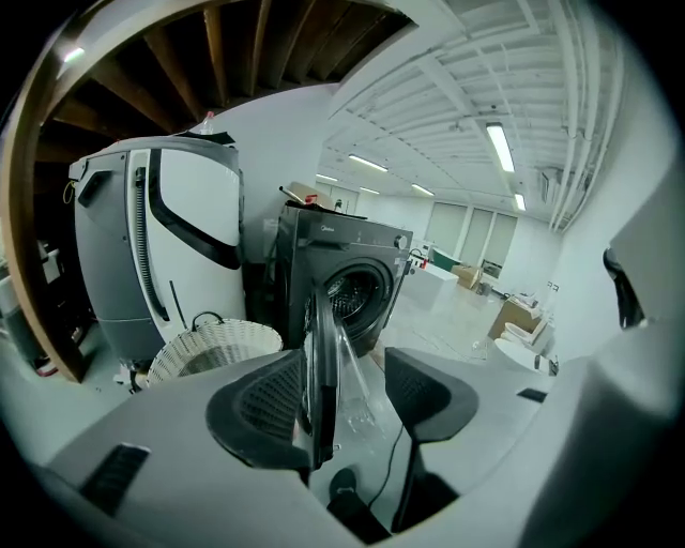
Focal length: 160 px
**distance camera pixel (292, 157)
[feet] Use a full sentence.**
Seen from the camera, pixel (292, 157) lies at a depth of 6 feet.

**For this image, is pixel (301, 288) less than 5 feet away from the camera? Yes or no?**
yes

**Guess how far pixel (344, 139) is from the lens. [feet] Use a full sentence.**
The picture puts pixel (344, 139) at a depth of 11 feet.

